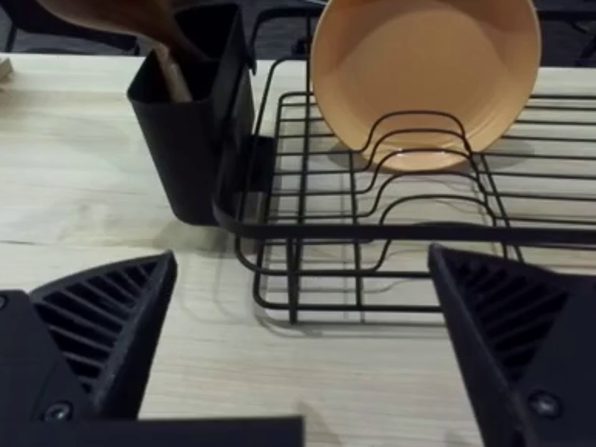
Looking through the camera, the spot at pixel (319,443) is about 11.8 inches away.
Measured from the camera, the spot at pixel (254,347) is 13.6 inches away.
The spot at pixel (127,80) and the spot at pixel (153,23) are 12.0 inches apart.
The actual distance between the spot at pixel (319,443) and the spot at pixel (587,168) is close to 13.2 inches.
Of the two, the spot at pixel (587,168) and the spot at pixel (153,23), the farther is the spot at pixel (587,168).
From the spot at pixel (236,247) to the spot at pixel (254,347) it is 3.3 inches.
